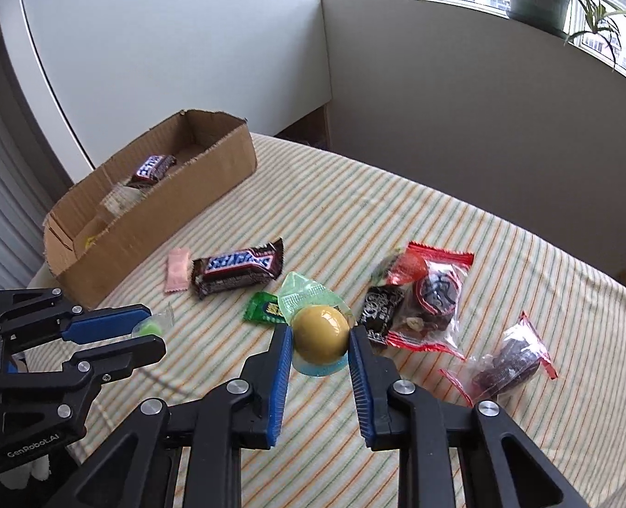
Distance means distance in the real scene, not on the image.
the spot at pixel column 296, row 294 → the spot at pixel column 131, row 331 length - 10.5 cm
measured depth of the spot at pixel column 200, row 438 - 5.5 cm
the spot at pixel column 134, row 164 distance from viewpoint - 32.7 cm
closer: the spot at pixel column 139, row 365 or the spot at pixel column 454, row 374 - the spot at pixel column 139, row 365
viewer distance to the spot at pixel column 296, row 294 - 13.7 cm
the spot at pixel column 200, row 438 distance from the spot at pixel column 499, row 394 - 15.9 cm
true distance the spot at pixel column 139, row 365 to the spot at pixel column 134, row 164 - 31.9 cm
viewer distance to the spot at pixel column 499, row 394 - 12.5 cm
